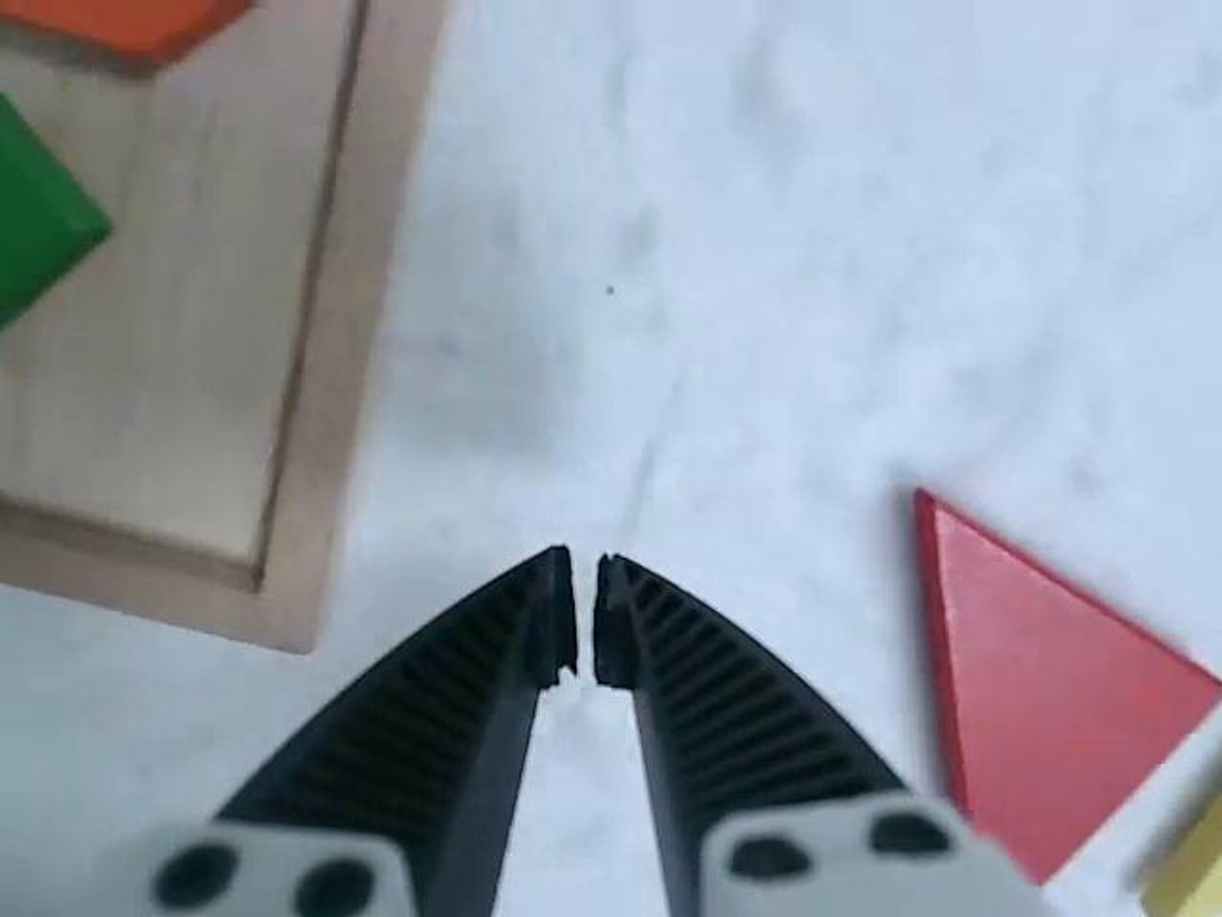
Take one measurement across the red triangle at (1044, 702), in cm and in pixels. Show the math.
True size ≈ 5.5 cm
Edge pixels: (918, 583), (1136, 789)
Size in the image = √((1136 - 918)² + (789 - 583)²) = 300 px
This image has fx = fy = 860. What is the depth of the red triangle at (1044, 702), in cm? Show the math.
Distance from the camera = focal length × true size / size in the image = 860 × 5.5 / 300 = 15.8 cm
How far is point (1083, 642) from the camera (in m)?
0.147
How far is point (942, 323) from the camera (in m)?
0.137
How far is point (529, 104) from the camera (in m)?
0.127
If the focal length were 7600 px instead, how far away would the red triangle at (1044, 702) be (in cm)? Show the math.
Distance from the camera = focal length × true size / size in the image = 7600 × 5.5 / 300 = 139.3 cm
